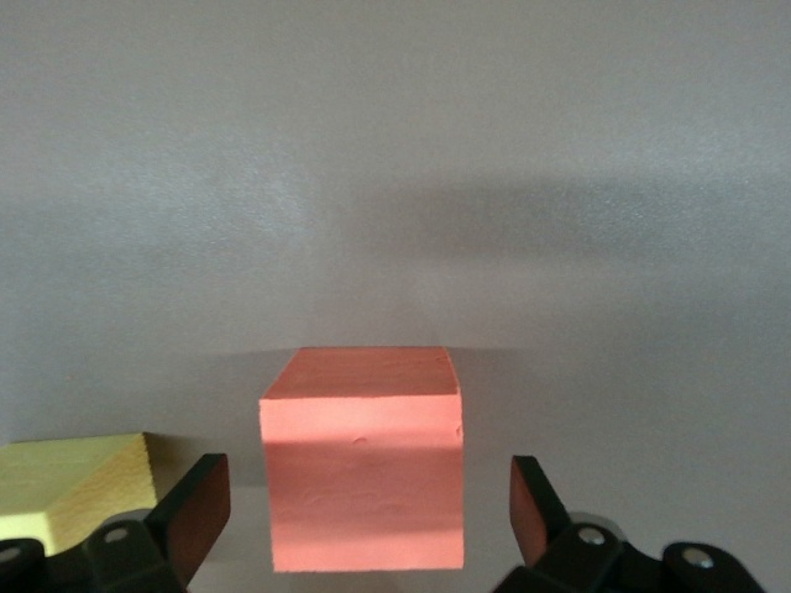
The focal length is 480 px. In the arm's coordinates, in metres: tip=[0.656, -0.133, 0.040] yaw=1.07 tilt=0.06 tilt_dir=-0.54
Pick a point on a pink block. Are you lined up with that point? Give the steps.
Pink block: pixel (361, 423)
Spot straight below the gripper: (369, 482)
Error right in the picture ≈ 0.000 m
Error up in the picture ≈ 0.029 m
Picture right, in the arm's axes = (cos(yaw), sin(yaw)) = (cos(1.07), sin(1.07)) = (0.480, 0.877)
Picture up, in the arm's axes = (-sin(yaw), cos(yaw)) = (-0.877, 0.480)
Move = error right · picture right + error up · picture up = 0.000 · (0.480, 0.877) + 0.029 · (-0.877, 0.480) = (-0.025, 0.014) m
New position = tip + move = (0.656, -0.133) + (-0.025, 0.014) = (0.631, -0.119) m
Length of the move = √((-0.025)² + 0.014²) = 0.029 m
Lined up (within 0.02 m)? 0.029 ≥ 0.02, so no
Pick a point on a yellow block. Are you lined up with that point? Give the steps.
Yellow block: pixel (62, 487)
Spot straight below the gripper: (369, 482)
Error right in the picture ≈ -0.109 m
Error up in the picture ≈ -0.003 m
Picture right, in the arm's axes = (cos(yaw), sin(yaw)) = (cos(1.07), sin(1.07)) = (0.480, 0.877)
Picture up, in the arm's axes = (-sin(yaw), cos(yaw)) = (-0.877, 0.480)
Move = error right · picture right + error up · picture up = -0.109 · (0.480, 0.877) + (-0.003) · (-0.877, 0.480) = (-0.050, -0.097) m
New position = tip + move = (0.656, -0.133) + (-0.050, -0.097) = (0.606, -0.230) m
Length of the move = √((-0.050)² + (-0.097)²) = 0.109 m
Lined up (within 0.02 m)? 0.109 ≥ 0.02, so no
